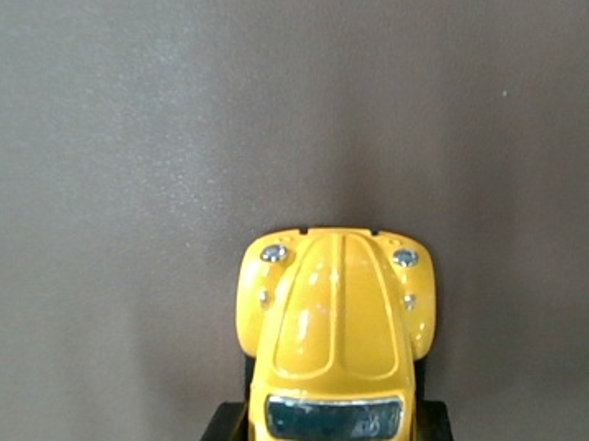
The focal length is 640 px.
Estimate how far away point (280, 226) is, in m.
0.16
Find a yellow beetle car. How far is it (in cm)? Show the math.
Position in the image: (334, 301)
Endpoints: (249, 405), (415, 405)
Span in pixels = 415 - 249 = 166 px
True span: about 3.7 cm
Distance from the camera = focal length * true span / span in pixels = 640 * 3.7 / 166 = 14.3 cm
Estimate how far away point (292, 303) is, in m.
0.14
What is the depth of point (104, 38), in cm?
15.7
